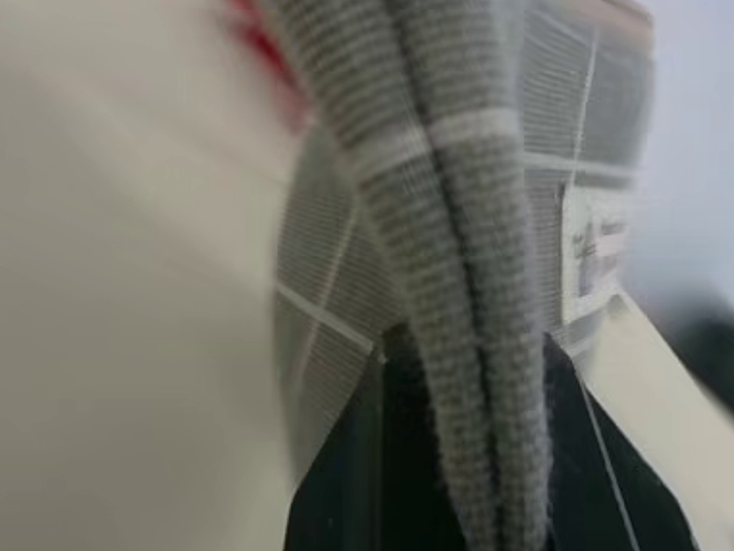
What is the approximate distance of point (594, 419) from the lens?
0.218 feet

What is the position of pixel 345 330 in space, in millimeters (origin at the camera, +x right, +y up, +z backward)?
(-3, -8, -109)

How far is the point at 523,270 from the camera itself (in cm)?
6.4

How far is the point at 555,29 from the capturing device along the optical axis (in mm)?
126

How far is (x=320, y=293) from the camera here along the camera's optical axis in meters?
0.114

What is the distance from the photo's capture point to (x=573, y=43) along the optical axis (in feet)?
0.433

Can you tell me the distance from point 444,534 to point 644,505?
0.056ft

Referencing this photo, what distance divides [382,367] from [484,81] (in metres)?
0.027

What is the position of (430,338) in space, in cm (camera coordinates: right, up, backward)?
(0.5, -0.5, -6.4)

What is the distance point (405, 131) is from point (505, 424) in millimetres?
25

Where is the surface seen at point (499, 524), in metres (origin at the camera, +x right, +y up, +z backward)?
(0.011, -0.020, -0.060)

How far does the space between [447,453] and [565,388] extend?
1.4 centimetres

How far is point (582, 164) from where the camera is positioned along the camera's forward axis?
137mm

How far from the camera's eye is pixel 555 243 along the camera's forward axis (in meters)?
0.125

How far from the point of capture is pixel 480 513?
0.196 feet

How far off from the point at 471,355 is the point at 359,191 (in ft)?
0.055

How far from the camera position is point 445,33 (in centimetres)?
6.2
